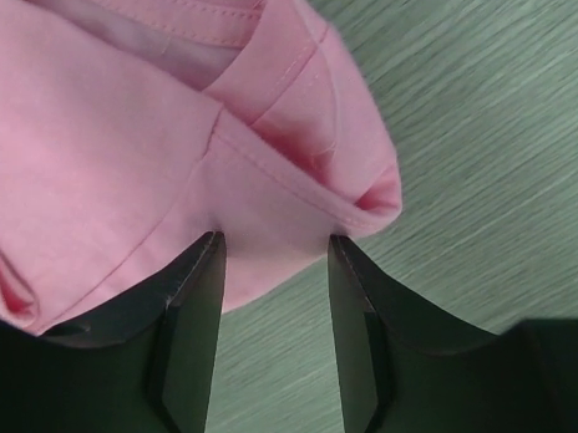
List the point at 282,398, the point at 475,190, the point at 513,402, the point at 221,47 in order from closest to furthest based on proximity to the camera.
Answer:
the point at 513,402 < the point at 221,47 < the point at 475,190 < the point at 282,398

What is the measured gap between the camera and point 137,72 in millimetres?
134

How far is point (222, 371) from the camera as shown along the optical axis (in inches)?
7.93

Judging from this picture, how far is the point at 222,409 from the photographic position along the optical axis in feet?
0.70

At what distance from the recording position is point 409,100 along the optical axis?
0.467 ft

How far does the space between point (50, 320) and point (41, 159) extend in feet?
0.21

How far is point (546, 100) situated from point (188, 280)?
0.374ft

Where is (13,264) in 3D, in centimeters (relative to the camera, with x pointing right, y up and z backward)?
(-9.6, -1.7, -16.9)

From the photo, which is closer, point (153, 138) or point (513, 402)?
point (513, 402)

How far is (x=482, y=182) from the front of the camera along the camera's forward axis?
0.15m

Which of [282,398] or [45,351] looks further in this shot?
[282,398]

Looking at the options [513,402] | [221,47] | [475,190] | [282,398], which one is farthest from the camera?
[282,398]

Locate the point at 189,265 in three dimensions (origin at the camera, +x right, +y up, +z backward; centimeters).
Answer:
(-2.3, -1.1, -11.5)

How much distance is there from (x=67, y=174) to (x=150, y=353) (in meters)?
0.10

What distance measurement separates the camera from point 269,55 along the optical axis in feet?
0.43

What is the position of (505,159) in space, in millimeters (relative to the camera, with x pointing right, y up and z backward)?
(67, 18, -151)

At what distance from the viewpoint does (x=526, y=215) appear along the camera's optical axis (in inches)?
6.33

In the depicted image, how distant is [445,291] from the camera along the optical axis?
177mm

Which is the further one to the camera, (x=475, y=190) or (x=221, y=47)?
(x=475, y=190)

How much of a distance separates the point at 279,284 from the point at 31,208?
8.7 centimetres

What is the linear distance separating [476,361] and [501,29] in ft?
0.38

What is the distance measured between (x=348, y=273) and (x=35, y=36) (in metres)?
0.10

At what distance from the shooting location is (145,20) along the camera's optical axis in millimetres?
129
